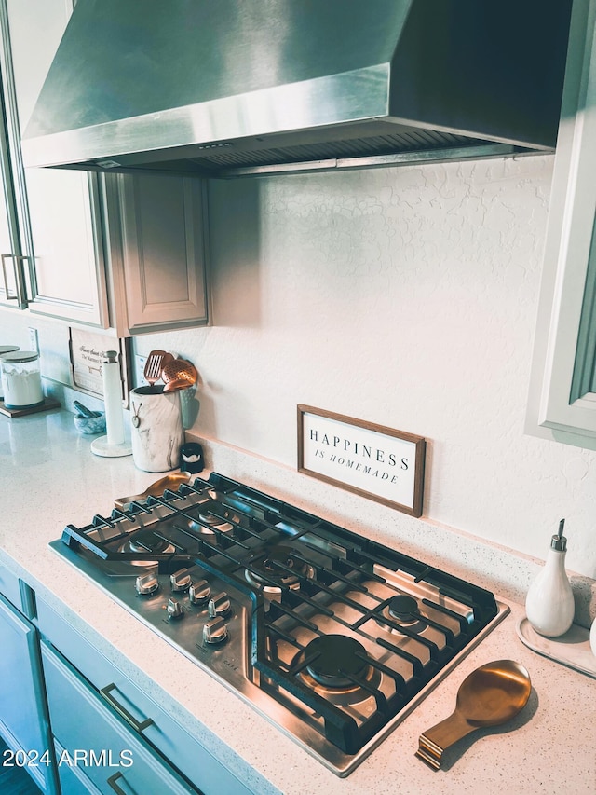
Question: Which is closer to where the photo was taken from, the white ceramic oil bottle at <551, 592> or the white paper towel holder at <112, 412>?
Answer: Of the white ceramic oil bottle at <551, 592> and the white paper towel holder at <112, 412>, the camera is closer to the white ceramic oil bottle.

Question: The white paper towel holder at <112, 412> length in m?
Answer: Along its longest axis, the white paper towel holder at <112, 412> measures 0.29 m.

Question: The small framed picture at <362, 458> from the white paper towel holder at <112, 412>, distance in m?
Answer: distance from the small framed picture at <362, 458> to the white paper towel holder at <112, 412> is roughly 0.82 m

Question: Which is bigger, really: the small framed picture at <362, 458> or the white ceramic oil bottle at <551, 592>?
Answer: Comparing the real dimensions of the small framed picture at <362, 458> and the white ceramic oil bottle at <551, 592>, the bigger is the small framed picture.

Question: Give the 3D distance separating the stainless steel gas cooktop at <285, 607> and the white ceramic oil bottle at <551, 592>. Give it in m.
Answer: The direct distance between the stainless steel gas cooktop at <285, 607> and the white ceramic oil bottle at <551, 592> works out to 0.46 m.

